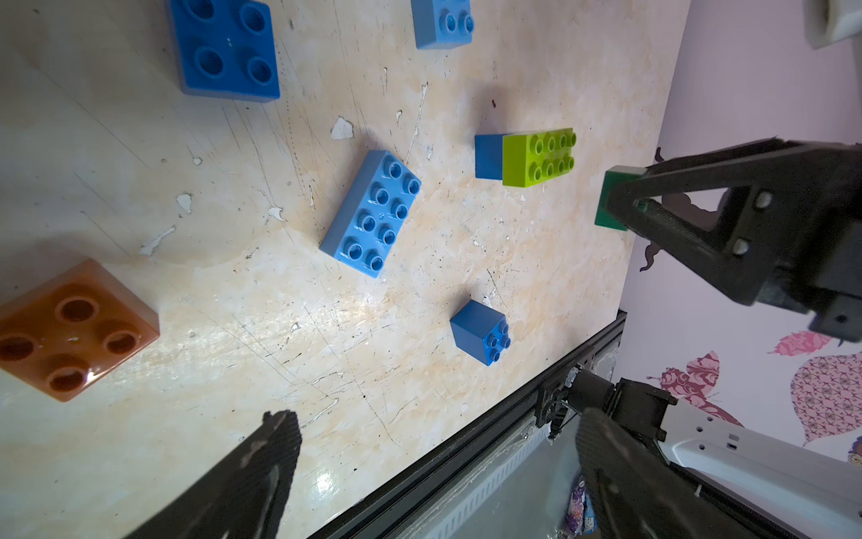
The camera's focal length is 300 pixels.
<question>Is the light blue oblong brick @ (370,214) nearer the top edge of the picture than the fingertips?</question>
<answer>Yep.</answer>
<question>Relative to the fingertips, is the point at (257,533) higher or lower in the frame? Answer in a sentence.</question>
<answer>The point at (257,533) is lower in the frame.</answer>
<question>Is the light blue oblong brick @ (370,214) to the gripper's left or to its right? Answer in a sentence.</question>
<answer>Aligning the TCP with the light blue oblong brick @ (370,214) requires a shift to the left.</answer>
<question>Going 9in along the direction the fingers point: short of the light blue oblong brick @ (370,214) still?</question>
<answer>nope</answer>
